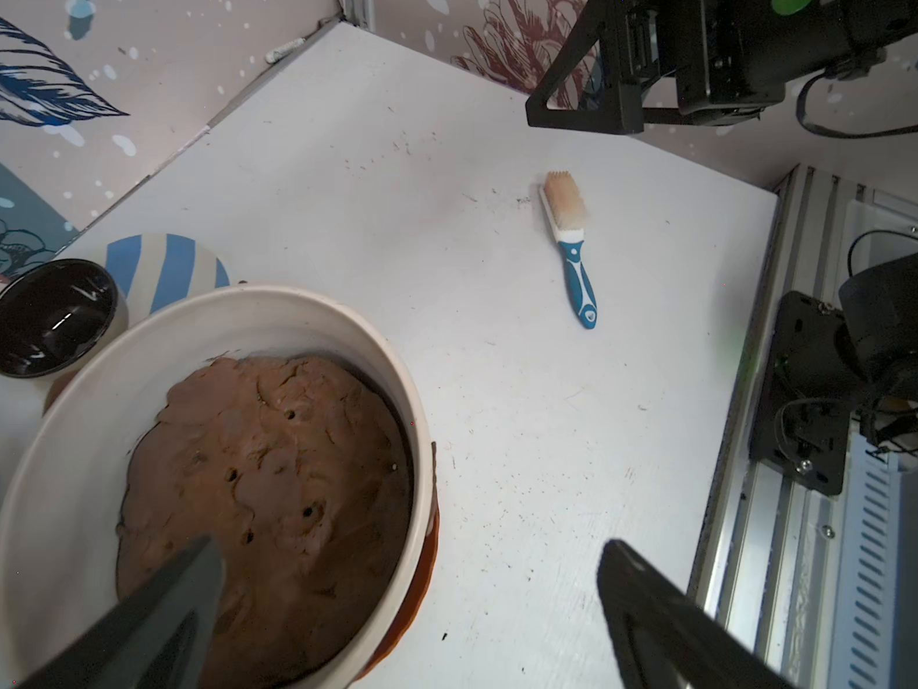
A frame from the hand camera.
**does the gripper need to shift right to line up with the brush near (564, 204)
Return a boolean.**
true

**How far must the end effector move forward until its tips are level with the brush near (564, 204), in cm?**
40.6 cm

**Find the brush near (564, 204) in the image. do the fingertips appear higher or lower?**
lower

